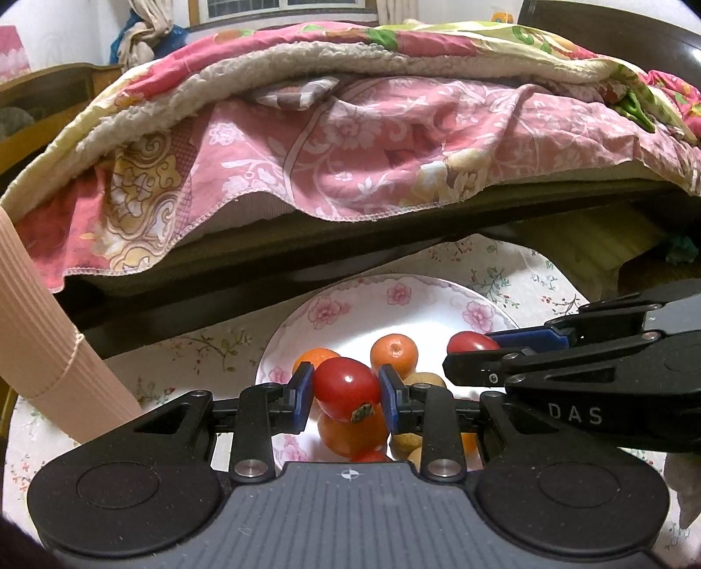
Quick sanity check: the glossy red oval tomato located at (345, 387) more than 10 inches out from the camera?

no

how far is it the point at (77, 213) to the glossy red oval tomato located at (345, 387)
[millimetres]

~202 millimetres

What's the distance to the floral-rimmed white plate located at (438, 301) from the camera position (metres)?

About 0.244 metres from the camera.

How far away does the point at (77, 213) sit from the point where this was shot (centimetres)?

Roughly 15.7 centimetres.

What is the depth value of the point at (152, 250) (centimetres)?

About 18.2 centimetres from the camera.

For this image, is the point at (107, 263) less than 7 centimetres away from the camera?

no

